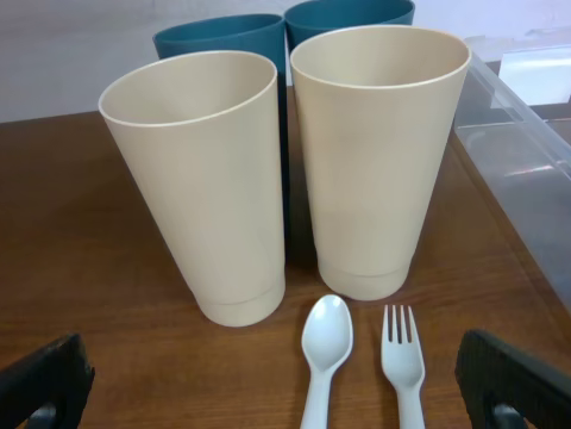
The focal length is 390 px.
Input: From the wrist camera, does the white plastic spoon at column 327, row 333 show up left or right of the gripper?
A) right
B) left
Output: A
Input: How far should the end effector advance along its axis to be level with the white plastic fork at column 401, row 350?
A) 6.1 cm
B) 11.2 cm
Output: B
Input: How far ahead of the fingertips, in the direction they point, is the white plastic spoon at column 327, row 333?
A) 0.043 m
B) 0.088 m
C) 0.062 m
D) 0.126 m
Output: D
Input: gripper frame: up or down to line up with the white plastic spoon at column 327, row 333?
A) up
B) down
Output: B
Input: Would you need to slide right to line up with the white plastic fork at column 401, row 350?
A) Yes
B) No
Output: A
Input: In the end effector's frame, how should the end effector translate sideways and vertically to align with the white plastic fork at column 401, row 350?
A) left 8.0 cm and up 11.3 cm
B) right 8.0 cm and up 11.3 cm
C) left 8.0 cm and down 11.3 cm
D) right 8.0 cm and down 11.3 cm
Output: D
